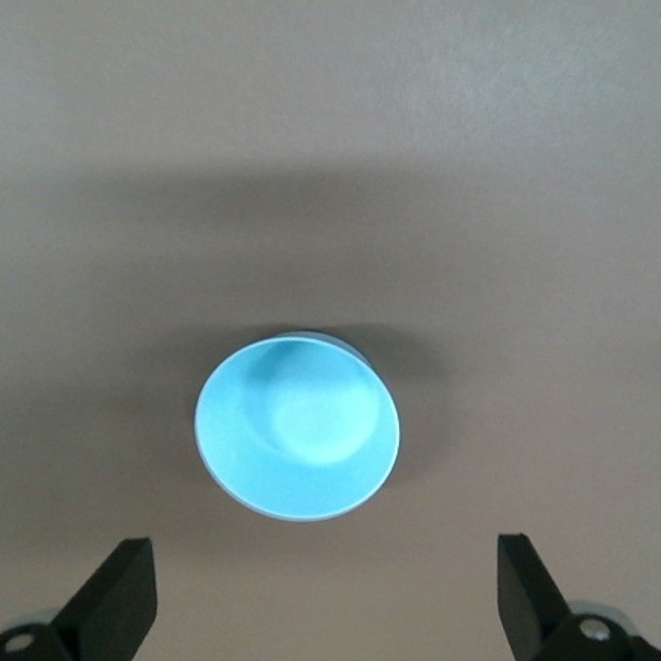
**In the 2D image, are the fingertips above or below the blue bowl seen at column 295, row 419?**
In the 2D image, the fingertips are below the blue bowl seen at column 295, row 419.

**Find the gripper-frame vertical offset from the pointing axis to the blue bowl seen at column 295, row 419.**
It's 2.1cm down in the gripper's frame.

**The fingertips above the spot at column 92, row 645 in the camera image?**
Yes.

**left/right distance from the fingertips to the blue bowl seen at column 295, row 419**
Roughly 3.3cm left for the blue bowl.

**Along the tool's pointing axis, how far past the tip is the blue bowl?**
22.1cm ahead.

